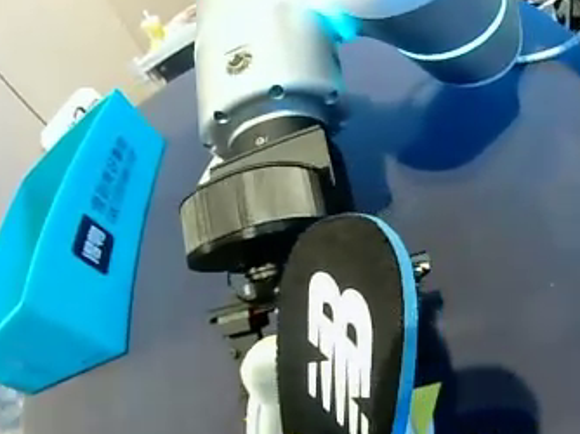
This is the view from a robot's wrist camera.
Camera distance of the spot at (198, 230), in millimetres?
145
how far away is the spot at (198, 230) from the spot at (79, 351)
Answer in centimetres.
31.7
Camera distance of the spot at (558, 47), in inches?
13.2
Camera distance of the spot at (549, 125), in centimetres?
28.7
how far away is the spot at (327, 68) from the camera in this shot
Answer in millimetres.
206
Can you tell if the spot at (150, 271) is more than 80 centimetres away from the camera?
No
